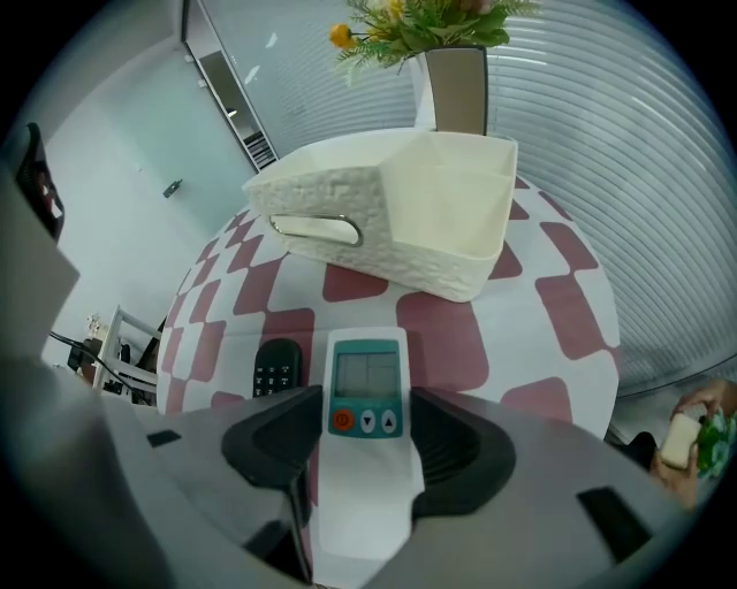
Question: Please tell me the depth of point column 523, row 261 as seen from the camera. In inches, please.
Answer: 5.6 inches

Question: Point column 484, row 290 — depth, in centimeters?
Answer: 13.9 centimeters

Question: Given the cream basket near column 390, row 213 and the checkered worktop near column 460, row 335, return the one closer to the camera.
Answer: the cream basket

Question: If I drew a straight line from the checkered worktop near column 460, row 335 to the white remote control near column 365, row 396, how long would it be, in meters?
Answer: 0.084 meters

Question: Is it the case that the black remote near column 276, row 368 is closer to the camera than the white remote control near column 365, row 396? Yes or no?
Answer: no

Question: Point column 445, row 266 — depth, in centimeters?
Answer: 11.1 centimeters

